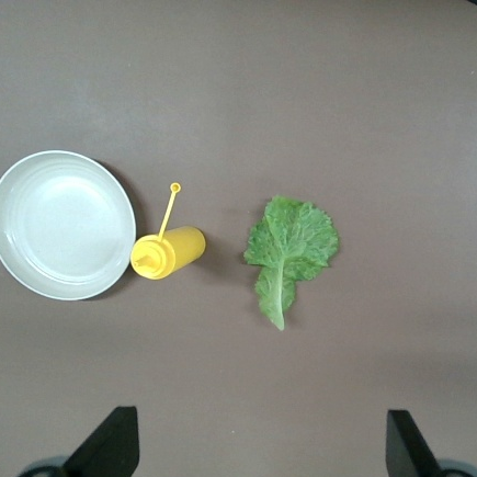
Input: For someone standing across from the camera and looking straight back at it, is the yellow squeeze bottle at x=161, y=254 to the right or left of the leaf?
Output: right
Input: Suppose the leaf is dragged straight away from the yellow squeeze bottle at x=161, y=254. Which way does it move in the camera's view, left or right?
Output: right
